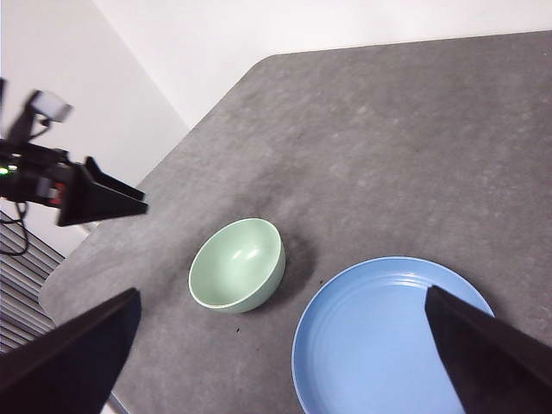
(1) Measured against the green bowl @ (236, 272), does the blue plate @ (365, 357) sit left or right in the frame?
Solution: Right
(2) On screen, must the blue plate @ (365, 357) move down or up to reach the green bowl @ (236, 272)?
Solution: Up
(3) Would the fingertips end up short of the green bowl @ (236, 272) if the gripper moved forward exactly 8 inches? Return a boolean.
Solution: True
